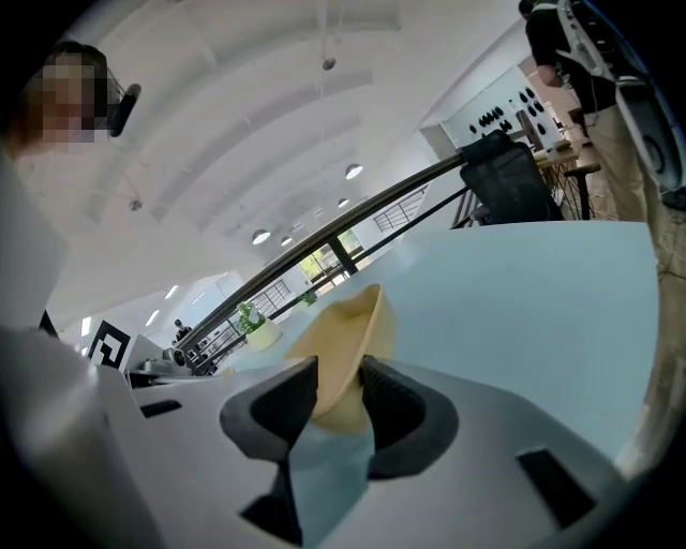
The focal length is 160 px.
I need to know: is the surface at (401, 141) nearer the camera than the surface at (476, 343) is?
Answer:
No.
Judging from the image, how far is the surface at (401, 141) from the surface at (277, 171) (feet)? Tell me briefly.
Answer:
Around 10.6 feet, point to point.
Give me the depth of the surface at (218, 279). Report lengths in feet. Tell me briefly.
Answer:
Looks like 14.9 feet.
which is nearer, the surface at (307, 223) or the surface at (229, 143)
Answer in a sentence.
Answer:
The surface at (229, 143) is closest.
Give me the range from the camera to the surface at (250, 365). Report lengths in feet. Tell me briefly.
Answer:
Somewhere near 1.5 feet.
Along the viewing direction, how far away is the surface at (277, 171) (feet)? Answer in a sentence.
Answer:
It's 11.9 feet away.
